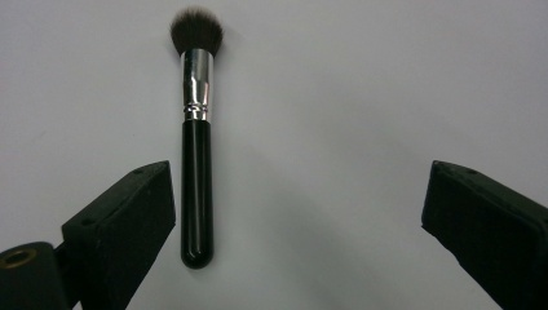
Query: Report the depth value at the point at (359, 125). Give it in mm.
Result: 188 millimetres.
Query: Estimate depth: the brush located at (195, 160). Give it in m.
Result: 0.158 metres.
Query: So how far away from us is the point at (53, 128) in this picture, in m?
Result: 0.169 metres.
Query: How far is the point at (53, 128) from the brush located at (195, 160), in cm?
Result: 9.3 centimetres.
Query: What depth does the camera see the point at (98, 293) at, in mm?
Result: 60 millimetres.
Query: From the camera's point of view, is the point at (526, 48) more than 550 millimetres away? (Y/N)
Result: N.
